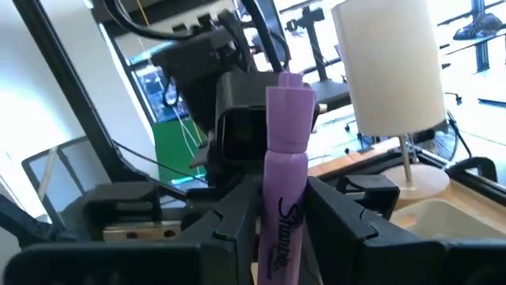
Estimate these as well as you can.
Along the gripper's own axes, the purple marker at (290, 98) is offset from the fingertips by 0 cm to the right, 4 cm up and 1 cm back.
